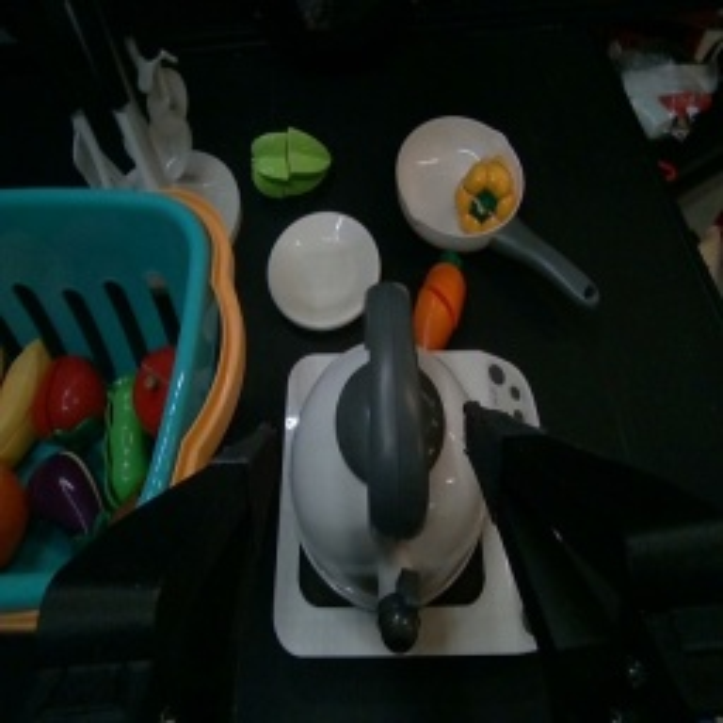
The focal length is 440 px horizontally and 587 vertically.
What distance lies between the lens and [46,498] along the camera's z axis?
291mm

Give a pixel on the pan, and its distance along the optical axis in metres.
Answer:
(433, 182), 0.427 metres

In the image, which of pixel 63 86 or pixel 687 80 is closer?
pixel 63 86

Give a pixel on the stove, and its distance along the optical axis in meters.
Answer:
[498, 391], 0.312 meters

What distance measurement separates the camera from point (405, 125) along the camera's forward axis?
463mm

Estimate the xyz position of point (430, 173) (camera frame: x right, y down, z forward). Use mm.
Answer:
(66, -140, 430)

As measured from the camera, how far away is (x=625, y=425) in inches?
13.09

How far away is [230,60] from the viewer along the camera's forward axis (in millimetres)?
513

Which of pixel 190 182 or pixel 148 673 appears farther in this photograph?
pixel 190 182

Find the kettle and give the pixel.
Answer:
(382,453)

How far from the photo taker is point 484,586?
0.860 ft

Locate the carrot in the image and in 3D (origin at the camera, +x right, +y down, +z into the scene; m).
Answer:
(444, 300), at (0.063, -0.037, 0.342)

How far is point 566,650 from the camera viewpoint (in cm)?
10.0

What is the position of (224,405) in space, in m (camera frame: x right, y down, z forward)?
(-0.066, 0.014, 0.211)

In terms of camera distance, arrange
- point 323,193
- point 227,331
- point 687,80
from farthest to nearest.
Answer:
point 687,80 → point 323,193 → point 227,331

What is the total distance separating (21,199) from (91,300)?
0.063 m

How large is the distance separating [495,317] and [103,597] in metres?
0.342

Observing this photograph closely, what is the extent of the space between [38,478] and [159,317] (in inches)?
4.44

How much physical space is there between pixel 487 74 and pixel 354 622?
452 millimetres

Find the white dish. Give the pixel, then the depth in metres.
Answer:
(320, 266), 0.391 metres

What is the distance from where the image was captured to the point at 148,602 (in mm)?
70

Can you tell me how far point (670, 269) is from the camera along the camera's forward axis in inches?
15.19
